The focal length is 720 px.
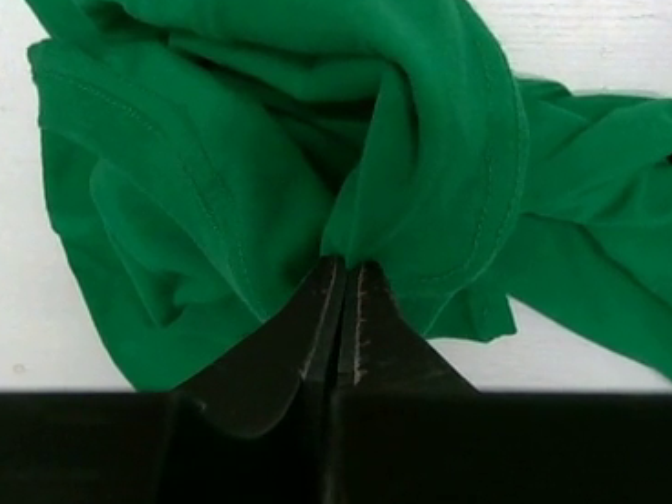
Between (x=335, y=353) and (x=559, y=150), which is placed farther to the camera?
(x=559, y=150)

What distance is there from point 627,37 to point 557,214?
0.07m

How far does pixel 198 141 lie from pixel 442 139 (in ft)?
0.25

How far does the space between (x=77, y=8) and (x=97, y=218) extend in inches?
3.11

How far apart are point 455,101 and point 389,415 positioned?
0.14 meters

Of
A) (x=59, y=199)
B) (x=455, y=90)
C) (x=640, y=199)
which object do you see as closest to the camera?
(x=455, y=90)

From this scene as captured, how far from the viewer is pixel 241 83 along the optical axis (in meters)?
0.21

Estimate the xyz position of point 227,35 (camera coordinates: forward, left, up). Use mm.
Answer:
(206, 31, 63)

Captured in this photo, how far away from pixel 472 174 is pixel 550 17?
11.3 cm

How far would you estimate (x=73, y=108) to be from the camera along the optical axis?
9.06 inches

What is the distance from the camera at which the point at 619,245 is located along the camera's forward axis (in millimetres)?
260

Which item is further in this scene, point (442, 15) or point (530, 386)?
point (530, 386)

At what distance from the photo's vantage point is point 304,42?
19.3cm

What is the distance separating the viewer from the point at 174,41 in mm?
219

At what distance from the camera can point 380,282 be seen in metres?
0.13

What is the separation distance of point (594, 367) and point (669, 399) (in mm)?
283

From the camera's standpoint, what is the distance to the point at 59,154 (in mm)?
272

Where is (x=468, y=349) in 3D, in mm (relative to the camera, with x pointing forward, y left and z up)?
(300, -56, -40)

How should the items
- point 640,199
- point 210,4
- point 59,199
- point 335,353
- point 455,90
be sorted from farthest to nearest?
point 59,199 > point 640,199 > point 210,4 > point 455,90 > point 335,353

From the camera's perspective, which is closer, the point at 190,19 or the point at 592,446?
the point at 592,446

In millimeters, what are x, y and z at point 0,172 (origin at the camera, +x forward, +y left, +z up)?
(291, 134, 32)

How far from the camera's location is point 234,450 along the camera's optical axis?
46 millimetres

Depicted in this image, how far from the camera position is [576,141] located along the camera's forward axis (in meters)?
0.24
